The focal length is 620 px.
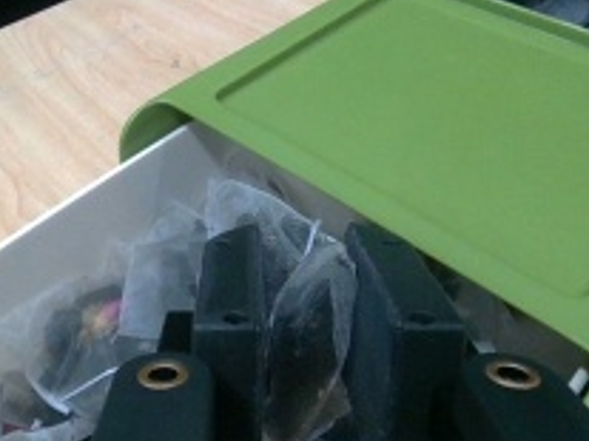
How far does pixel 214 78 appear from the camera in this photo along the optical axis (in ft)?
0.641

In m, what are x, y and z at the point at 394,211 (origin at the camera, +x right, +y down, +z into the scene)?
(0.024, -0.002, 0.154)

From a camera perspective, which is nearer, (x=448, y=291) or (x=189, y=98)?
(x=448, y=291)

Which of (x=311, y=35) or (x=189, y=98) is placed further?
(x=311, y=35)

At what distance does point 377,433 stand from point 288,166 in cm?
9.5

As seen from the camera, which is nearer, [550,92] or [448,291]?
[448,291]

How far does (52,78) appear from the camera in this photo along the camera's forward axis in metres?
0.426

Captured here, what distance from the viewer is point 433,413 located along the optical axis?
8.0 centimetres

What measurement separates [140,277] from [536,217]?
111 mm

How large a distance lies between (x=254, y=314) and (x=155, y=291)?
11.0 centimetres

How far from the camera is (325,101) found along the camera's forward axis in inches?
7.62

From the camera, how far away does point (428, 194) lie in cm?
16.4

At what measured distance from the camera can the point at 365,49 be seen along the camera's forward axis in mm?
216

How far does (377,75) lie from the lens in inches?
8.05

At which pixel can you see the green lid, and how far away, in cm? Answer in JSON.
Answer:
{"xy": [490, 126], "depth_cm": 18.6}

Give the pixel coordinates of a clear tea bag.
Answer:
(305, 320)

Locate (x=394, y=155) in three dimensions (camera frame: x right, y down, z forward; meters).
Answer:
(0.027, -0.018, 0.176)

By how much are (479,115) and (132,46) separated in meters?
0.333

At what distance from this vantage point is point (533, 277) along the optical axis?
0.471 feet
